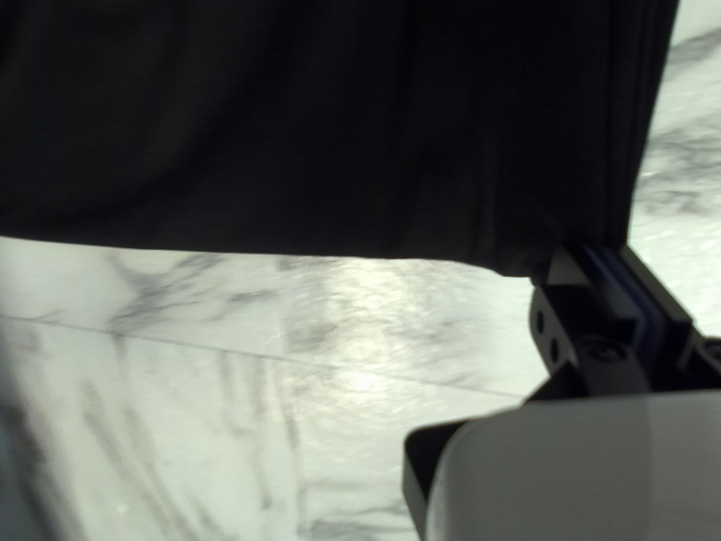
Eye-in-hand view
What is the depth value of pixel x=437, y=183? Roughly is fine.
About 9in.
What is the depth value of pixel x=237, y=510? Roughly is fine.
About 15in.
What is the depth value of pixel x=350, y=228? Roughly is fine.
About 10in.
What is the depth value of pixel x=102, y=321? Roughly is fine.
About 14in.
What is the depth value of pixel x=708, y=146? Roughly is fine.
About 8in.
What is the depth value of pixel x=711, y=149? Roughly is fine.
About 8in.
